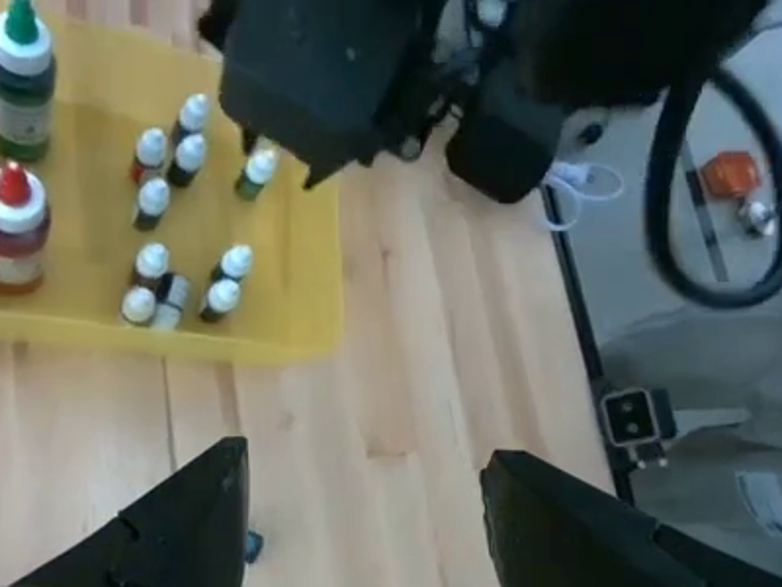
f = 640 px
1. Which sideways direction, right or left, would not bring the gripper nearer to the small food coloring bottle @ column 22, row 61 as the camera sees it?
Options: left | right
right
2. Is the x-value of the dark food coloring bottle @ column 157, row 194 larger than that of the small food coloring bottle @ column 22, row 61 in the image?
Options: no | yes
yes
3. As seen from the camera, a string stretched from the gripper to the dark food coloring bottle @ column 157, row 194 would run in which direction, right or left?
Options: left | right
left
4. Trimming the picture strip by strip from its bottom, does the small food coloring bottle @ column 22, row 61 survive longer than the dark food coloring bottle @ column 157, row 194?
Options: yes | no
yes
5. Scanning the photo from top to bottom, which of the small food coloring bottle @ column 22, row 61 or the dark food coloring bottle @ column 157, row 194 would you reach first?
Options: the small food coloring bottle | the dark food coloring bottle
the small food coloring bottle
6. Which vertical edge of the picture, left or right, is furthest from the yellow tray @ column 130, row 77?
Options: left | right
right
